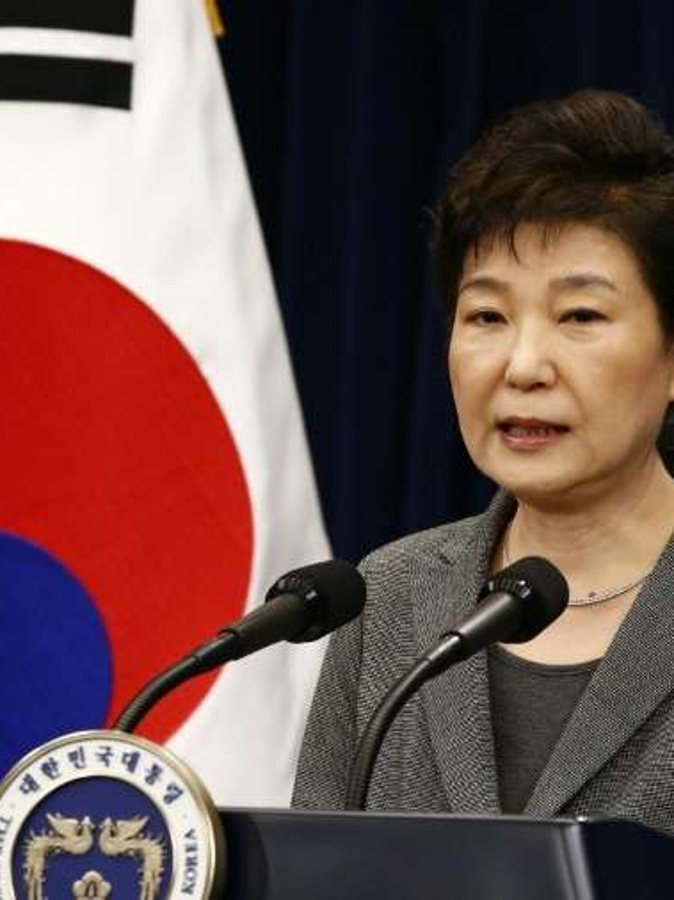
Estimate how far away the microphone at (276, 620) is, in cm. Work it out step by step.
Edge pixels: (115, 720), (365, 593)
Actual span across the line of sight ~ 15.9 cm
Apparent span = sqrt((365 - 115)**2 + (720 - 593)**2) = 280 px
Focal length ~ 11530 px
Distance = focal length * actual span / apparent span = 11530 * 15.9 / 280 = 654.7 cm
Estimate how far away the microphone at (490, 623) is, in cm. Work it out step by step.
Edge pixels: (346, 799), (567, 581)
Actual span across the line of sight ~ 17.5 cm
Apparent span = sqrt((567 - 346)**2 + (799 - 581)**2) = 310 px
Distance = focal length * actual span / apparent span = 11530 * 17.5 / 310 = 650.9 cm
